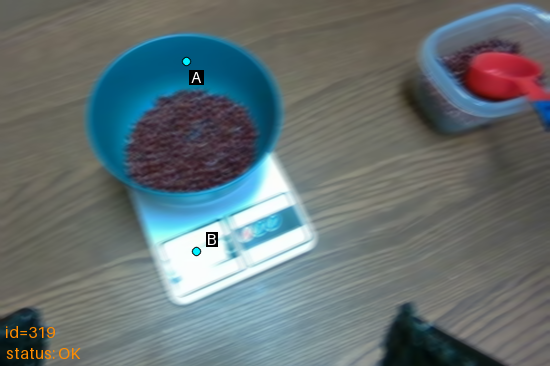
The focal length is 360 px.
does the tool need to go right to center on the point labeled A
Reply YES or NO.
NO.
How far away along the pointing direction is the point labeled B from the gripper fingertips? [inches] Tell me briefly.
Approximately 8.8 in.
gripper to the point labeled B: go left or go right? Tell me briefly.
I'd say left.
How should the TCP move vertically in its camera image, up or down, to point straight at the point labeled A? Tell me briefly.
The answer is up.
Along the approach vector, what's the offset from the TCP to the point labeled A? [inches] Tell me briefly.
Approx. 12.6 in.
